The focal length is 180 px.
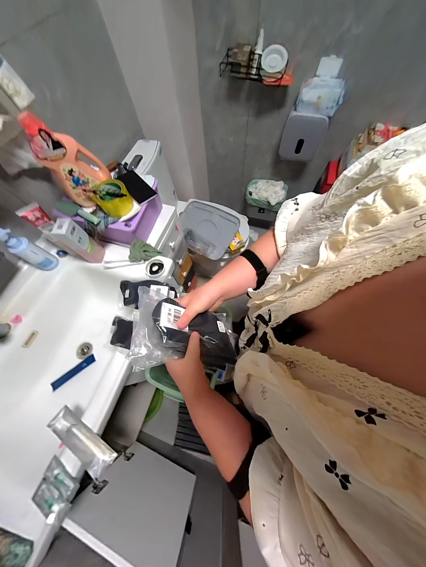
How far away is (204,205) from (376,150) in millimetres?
984

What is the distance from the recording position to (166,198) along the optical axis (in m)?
1.28

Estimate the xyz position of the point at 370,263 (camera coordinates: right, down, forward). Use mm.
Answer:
(157, -20, 179)

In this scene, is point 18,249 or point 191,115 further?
point 191,115

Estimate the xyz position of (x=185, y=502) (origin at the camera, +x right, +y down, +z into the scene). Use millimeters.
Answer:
(-102, 821, 675)

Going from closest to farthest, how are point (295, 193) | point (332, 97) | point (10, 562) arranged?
point (10, 562)
point (332, 97)
point (295, 193)

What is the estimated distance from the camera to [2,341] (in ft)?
1.87

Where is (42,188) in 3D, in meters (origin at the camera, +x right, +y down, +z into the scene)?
(-0.599, -0.335, 0.634)

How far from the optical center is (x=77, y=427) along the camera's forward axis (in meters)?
0.47

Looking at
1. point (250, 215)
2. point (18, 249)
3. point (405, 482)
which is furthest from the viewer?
point (250, 215)

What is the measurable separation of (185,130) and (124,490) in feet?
5.91

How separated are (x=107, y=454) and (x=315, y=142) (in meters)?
1.51

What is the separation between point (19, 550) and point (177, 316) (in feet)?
2.01

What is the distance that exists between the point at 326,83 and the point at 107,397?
1.51 metres

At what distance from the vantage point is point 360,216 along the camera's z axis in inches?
6.94

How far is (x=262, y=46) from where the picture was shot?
2.720 ft

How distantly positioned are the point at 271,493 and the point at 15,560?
0.59 m

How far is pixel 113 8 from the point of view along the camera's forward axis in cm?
63.6

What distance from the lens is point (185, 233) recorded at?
102.1cm

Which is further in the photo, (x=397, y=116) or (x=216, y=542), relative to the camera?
(x=397, y=116)

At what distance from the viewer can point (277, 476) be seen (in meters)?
0.23

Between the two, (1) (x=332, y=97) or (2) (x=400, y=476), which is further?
(1) (x=332, y=97)

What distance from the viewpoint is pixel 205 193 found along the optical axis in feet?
5.67
